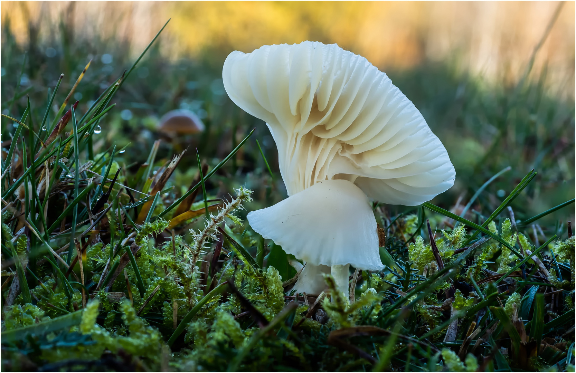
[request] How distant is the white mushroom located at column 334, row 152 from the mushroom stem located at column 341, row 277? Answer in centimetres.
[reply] 2.4 cm
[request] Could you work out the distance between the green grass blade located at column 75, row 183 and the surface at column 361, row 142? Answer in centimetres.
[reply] 5.4 cm
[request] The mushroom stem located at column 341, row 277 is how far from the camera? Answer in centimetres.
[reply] 9.6 cm
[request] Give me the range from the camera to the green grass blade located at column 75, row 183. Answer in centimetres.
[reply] 9.5 cm
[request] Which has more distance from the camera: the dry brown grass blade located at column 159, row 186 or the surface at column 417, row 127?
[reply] the dry brown grass blade located at column 159, row 186
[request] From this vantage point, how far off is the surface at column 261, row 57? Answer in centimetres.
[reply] 8.9 cm
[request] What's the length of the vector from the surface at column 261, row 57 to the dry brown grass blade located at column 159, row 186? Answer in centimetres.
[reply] 4.4 cm
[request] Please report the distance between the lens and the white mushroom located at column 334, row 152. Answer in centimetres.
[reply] 9.7 cm
